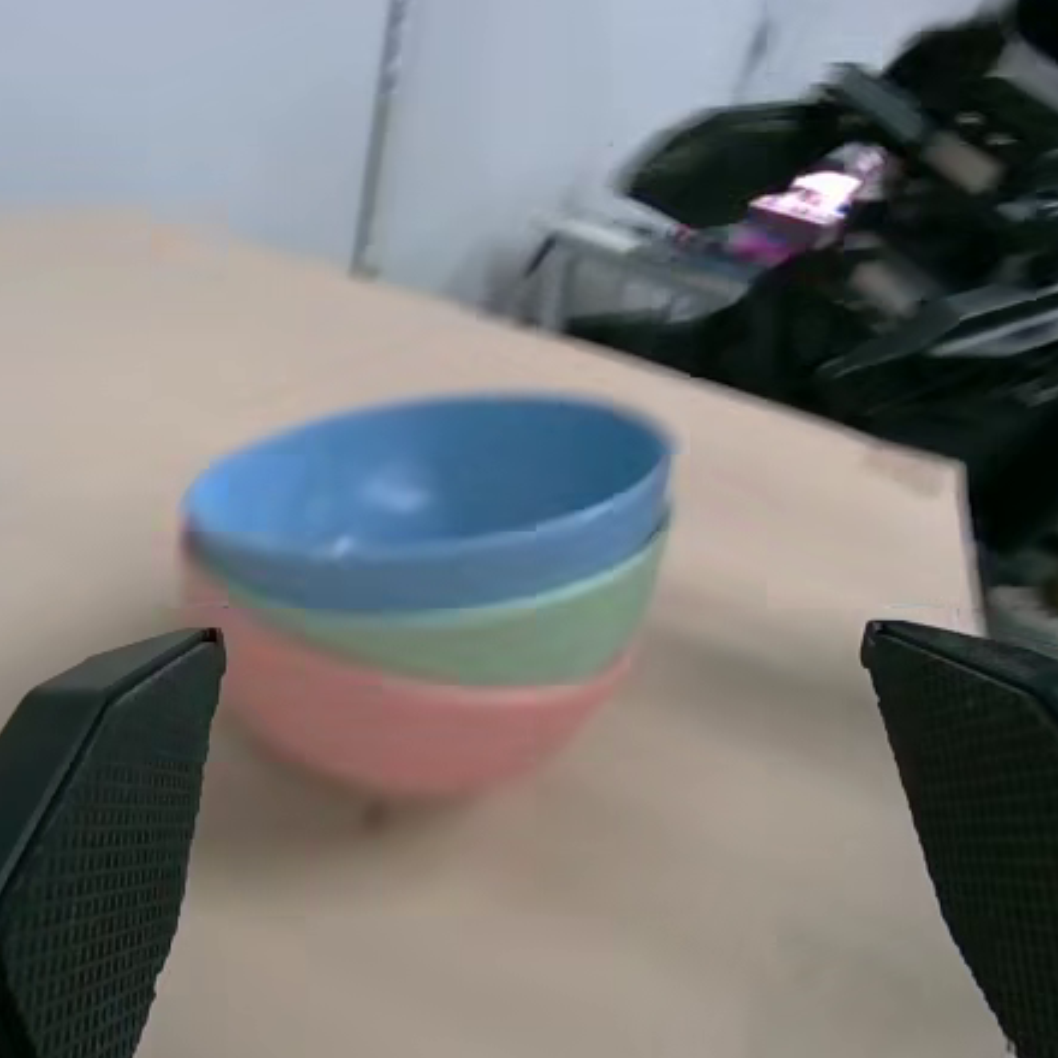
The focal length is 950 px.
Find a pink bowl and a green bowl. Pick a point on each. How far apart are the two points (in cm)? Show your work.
Pink bowl: pixel (390, 712), depth: about 22.5 cm
Green bowl: pixel (508, 626), depth: about 22.0 cm
Gap in the image plane: about 3.5 cm
Depth gap = 22.5 - 22.0 = 0.5 cm
Total distance = sqrt(gap in the image plane^2 + depth gap^2) = sqrt(3.5^2 + 0.5^2) = 3.5 cm
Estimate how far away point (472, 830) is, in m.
0.269
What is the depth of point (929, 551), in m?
0.571
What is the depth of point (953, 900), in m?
0.085
